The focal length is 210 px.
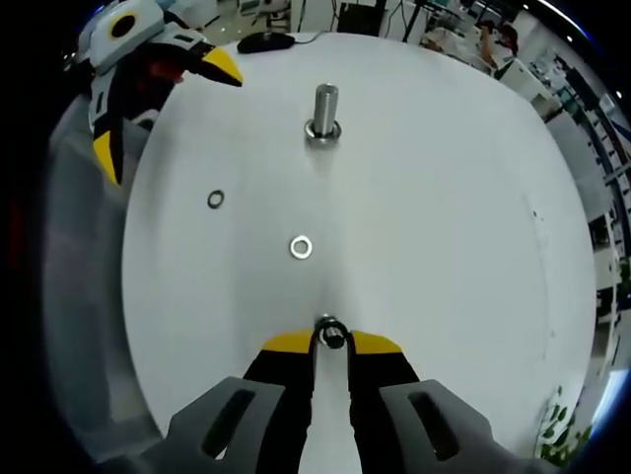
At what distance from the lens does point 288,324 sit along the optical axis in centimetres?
15.6

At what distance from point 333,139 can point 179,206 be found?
0.550ft

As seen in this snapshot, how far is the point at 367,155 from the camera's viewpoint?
0.20 meters

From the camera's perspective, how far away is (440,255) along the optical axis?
0.588 ft

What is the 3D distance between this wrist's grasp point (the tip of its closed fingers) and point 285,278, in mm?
61

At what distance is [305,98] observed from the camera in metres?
0.22

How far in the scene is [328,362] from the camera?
0.15 metres

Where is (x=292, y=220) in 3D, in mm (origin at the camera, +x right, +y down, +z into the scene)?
(-27, -17, 177)

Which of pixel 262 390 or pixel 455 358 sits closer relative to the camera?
pixel 262 390

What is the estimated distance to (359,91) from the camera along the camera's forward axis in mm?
230

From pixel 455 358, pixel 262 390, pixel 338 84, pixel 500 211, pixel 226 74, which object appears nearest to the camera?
pixel 262 390

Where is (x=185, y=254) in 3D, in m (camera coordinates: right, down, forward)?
(-0.127, 0.012, 0.163)

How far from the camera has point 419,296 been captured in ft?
0.55

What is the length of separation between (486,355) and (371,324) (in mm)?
157

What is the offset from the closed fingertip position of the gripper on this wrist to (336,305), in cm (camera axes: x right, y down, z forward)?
(0.6, -1.0, 3.7)

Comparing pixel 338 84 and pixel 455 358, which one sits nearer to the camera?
pixel 455 358

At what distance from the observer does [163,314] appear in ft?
0.48

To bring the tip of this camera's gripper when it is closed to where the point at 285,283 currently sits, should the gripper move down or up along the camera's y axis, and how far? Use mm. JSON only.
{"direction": "up", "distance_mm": 27}

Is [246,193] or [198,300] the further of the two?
[246,193]

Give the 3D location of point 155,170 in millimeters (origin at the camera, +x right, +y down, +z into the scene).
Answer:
(-206, -86, 183)

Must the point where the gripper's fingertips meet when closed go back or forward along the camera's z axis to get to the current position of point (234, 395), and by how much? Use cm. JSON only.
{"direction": "back", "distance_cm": 7.8}

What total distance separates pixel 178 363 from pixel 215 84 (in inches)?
14.71

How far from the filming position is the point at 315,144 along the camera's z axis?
199 mm

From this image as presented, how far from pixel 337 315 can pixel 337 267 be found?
4.0 centimetres

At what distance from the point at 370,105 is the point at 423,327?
261 mm

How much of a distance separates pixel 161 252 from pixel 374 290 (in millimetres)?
205

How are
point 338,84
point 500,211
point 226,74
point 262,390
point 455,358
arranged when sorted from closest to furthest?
point 262,390, point 226,74, point 455,358, point 500,211, point 338,84
